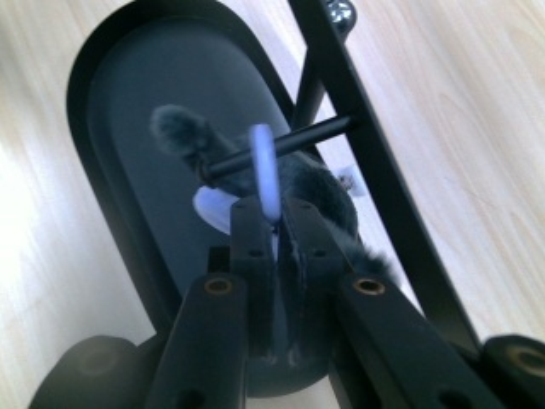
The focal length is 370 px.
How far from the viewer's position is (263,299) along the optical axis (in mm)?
73

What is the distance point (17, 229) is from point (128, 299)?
108 mm

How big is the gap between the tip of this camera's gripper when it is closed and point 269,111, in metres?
0.188

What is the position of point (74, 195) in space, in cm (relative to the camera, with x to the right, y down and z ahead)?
(-15.9, -0.7, 28.2)

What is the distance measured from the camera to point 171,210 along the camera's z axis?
28.0cm

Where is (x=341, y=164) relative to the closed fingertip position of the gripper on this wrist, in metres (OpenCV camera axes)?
(0.053, -0.036, 0.171)

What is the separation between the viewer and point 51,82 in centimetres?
28.7

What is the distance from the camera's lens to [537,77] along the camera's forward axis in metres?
0.291

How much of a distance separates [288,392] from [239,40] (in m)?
0.266

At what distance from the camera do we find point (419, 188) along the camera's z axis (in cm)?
28.4

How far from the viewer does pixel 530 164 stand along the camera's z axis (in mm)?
286

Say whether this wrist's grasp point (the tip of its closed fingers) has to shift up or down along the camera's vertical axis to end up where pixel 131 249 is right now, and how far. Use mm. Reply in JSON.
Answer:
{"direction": "down", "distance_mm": 29}

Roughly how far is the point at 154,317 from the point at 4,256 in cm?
13.4

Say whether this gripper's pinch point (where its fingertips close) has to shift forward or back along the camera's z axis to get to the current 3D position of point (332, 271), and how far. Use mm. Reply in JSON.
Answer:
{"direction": "back", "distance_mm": 36}

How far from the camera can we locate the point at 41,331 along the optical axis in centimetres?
27.5

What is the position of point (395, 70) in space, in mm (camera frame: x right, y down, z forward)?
(93, -102, 291)

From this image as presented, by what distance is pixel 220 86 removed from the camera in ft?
0.939

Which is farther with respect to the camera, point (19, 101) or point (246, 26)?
point (19, 101)

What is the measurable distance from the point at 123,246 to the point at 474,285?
0.858ft

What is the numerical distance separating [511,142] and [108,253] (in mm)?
315

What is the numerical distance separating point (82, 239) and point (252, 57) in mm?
195

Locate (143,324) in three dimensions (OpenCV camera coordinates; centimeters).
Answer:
(-9.8, 9.2, 27.4)

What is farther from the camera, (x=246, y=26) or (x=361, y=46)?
(x=361, y=46)

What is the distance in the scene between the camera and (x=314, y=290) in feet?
0.251

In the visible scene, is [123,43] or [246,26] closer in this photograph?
[246,26]
